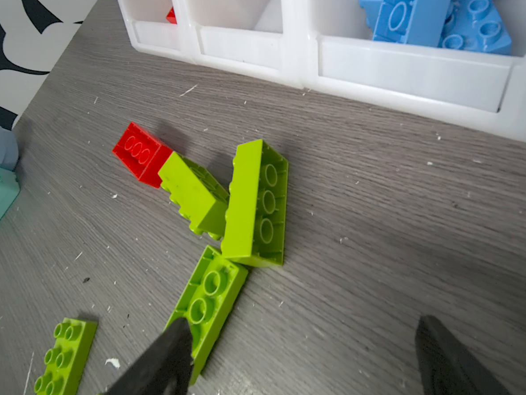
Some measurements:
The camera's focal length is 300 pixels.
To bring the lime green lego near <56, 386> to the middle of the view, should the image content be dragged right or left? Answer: Right.
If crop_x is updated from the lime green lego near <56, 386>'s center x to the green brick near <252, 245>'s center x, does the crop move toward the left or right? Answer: Right.
